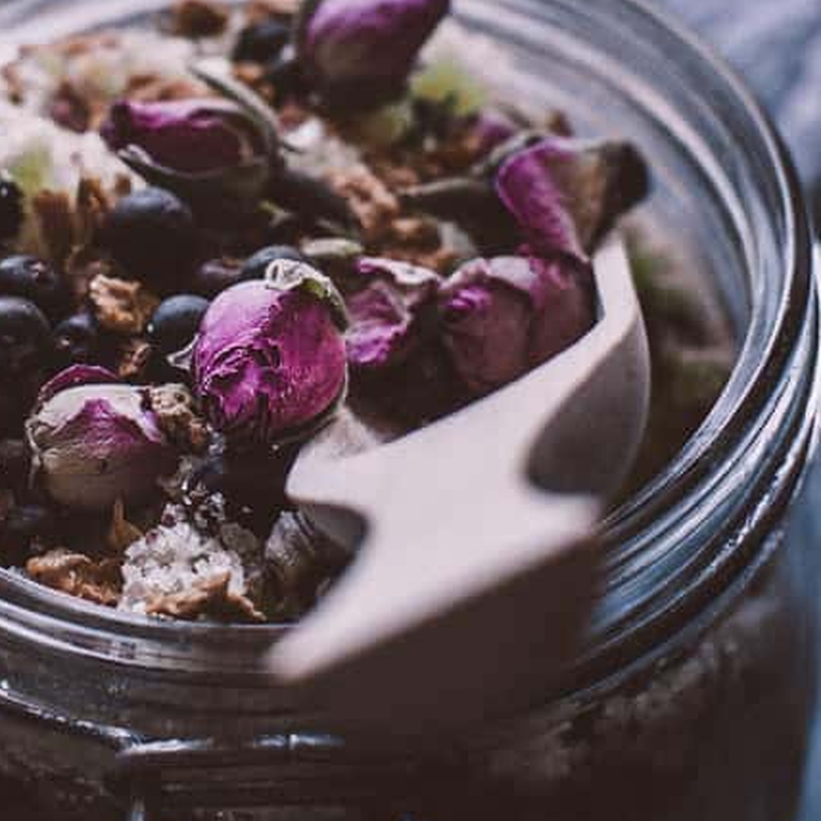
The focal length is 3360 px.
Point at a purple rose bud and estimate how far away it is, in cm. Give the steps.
Location: (271, 353)
Edges: (231, 440), (311, 269)
Size in pixels = √((311 − 231)² + (440 − 269)²) = 189 px
Actual size ≈ 1.8 cm
Distance from the camera = focal length × actual size / size in pixels = 3360 × 1.8 / 189 = 32.0 cm
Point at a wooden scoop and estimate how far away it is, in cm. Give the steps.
Location: (470, 536)
Edges: (340, 716), (635, 302)
Size in pixels = √((635 − 340)² + (716 − 302)²) = 508 px
Actual size ≈ 4.3 cm
Distance from the camera = focal length × actual size / size in pixels = 3360 × 4.3 / 508 = 28.4 cm
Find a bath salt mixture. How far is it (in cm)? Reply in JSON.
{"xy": [219, 286], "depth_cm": 33.7}
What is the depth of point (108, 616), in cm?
30.6
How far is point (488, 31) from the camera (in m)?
0.390
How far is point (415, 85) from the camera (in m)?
0.371
